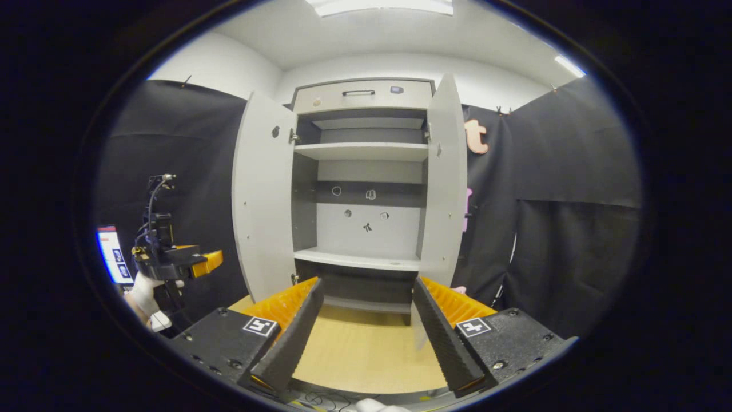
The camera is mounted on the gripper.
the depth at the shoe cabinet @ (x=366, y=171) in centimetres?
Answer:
90.6 centimetres
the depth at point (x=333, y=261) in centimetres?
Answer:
67.5 centimetres
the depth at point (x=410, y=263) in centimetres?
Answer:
69.3 centimetres
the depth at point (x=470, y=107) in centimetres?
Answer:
99.4 centimetres
